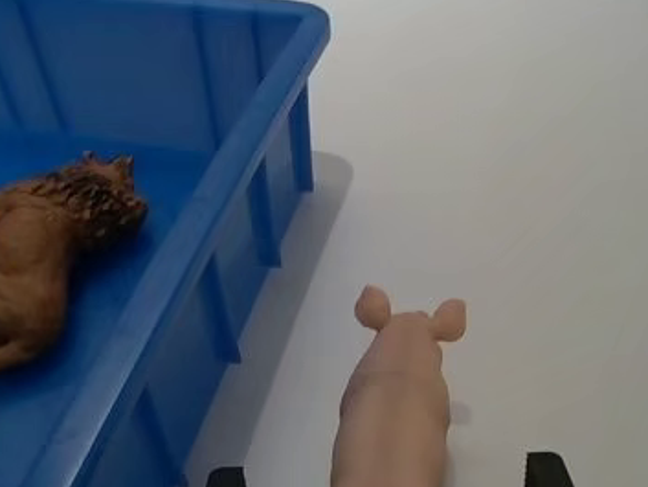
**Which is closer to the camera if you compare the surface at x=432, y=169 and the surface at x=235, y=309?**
surface at x=235, y=309

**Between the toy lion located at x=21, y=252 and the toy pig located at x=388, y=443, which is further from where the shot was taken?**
toy lion

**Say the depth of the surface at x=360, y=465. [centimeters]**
15.9

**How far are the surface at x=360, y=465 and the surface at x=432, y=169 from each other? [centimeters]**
18.4

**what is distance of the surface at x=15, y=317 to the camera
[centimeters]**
23.0

